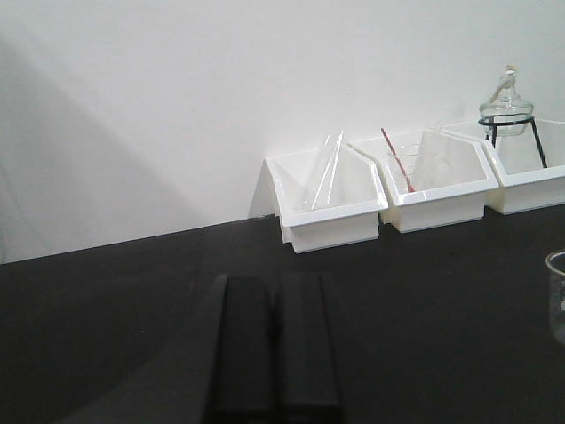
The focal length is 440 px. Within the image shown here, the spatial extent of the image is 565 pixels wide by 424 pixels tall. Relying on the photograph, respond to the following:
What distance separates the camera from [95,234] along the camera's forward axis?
0.81m

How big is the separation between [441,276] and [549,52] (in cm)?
58.7

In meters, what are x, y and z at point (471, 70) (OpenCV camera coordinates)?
(0.353, -0.265, 0.824)

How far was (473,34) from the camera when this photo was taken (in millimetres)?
803

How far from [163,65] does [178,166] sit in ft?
0.58

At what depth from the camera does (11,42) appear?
2.275 feet

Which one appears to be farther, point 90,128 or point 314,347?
point 90,128

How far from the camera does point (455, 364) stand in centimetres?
38.9

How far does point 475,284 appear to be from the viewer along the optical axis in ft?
1.64

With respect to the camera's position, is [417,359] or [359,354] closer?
[359,354]

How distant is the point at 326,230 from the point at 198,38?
395 millimetres

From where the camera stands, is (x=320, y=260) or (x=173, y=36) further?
(x=173, y=36)

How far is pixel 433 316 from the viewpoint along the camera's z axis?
454mm

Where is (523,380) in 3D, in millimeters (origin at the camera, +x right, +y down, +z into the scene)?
(192, 134, 362)

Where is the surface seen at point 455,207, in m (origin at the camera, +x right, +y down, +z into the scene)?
(0.253, -0.007, 0.652)

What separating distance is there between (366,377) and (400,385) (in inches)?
13.13

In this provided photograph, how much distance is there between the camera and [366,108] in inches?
32.04

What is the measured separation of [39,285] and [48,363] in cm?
23.7

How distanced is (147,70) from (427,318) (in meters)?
0.59

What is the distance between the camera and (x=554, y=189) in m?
0.67

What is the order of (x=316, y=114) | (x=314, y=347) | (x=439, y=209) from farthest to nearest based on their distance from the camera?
(x=316, y=114)
(x=439, y=209)
(x=314, y=347)

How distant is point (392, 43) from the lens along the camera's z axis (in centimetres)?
78.4

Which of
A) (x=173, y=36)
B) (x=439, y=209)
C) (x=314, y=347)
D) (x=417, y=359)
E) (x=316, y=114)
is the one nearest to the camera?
(x=314, y=347)
